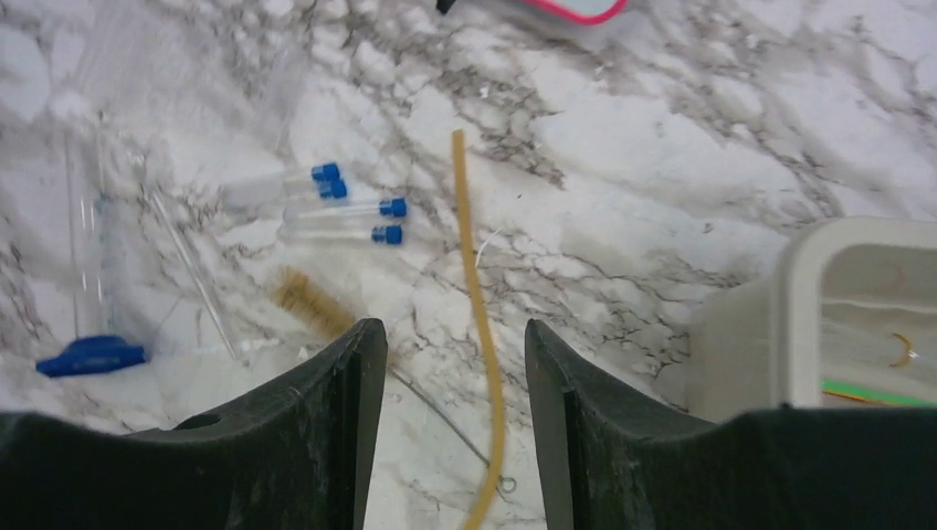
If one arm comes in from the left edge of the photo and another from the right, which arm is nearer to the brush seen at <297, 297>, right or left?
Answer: left
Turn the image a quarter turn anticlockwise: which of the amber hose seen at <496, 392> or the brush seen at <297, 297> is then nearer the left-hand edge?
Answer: the brush
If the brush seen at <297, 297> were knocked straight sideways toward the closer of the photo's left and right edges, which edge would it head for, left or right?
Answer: left
